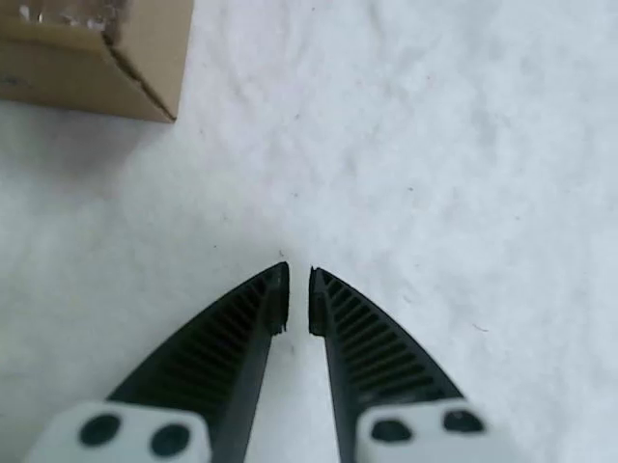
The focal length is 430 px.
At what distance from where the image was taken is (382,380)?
0.301 ft

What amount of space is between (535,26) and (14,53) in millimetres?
175

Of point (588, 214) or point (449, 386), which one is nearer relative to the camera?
point (449, 386)

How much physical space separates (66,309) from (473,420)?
13.5 centimetres

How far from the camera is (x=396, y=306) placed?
15.6 cm

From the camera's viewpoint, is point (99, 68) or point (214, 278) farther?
point (214, 278)

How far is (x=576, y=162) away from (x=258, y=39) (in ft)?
0.42

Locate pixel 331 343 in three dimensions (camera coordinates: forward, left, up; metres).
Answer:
(0.108, -0.004, -0.028)

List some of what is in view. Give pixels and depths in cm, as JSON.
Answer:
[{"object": "box", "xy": [116, 58], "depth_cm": 10.3}]

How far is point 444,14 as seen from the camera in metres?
0.17

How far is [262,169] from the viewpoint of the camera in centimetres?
15.9

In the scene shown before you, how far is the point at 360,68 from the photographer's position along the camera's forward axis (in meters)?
0.17

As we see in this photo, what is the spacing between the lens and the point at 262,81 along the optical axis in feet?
0.53

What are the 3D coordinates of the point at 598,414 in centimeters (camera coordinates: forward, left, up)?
(15.6, -10.1, -6.6)

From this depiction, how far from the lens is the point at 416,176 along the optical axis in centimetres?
16.1

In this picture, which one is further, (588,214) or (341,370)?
(588,214)

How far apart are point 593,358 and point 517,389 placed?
31mm

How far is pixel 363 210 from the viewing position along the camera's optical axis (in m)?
0.16
